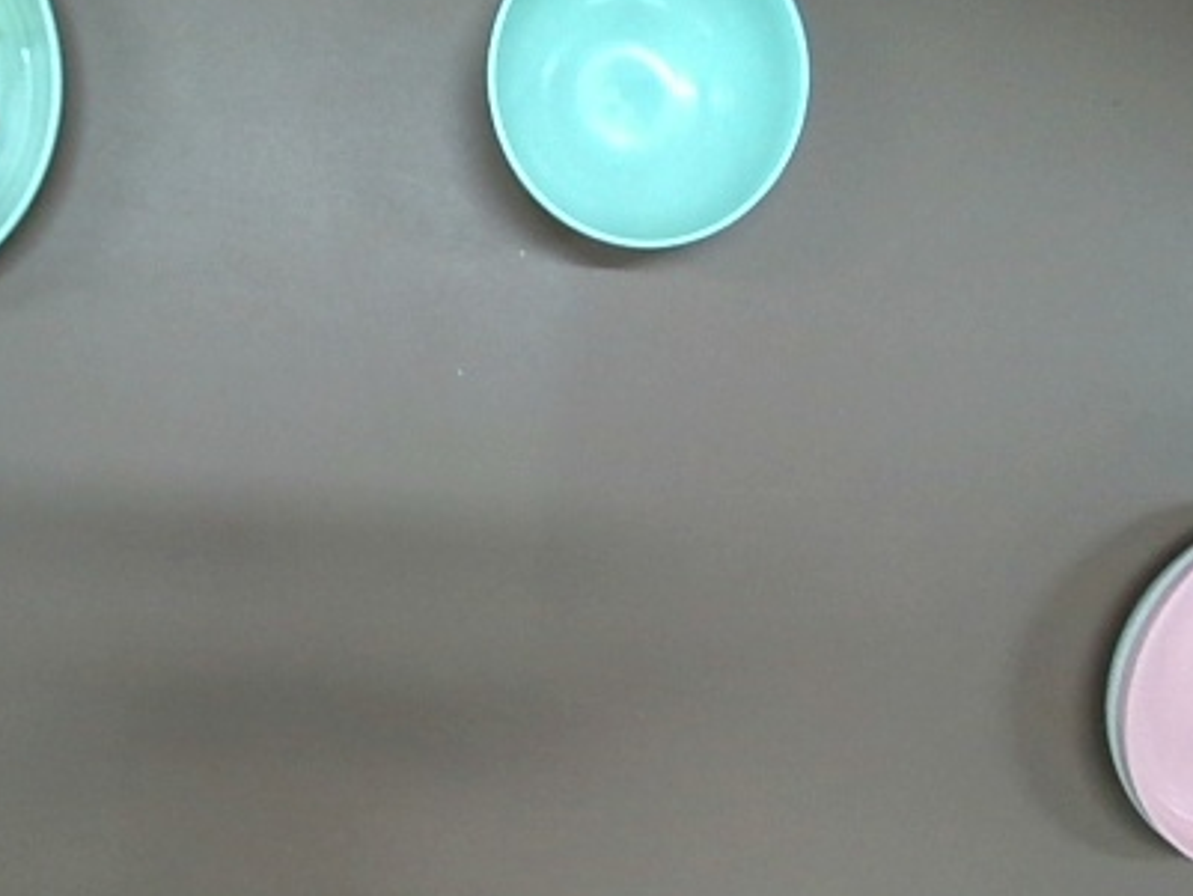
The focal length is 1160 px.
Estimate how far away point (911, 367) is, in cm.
55.6
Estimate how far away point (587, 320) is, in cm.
53.7
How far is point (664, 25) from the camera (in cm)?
49.9
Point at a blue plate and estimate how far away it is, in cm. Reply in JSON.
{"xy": [650, 64], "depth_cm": 50.5}
